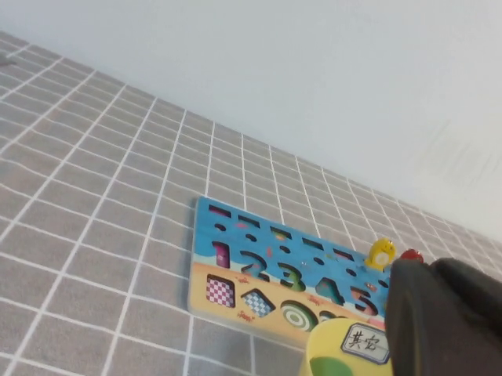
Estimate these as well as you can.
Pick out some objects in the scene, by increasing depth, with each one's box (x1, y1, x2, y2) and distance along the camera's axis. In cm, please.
yellow toy: [299, 318, 392, 376]; 33.4 cm
blue number puzzle board: [189, 197, 390, 344]; 41.6 cm
yellow toy: [365, 238, 396, 272]; 51.5 cm

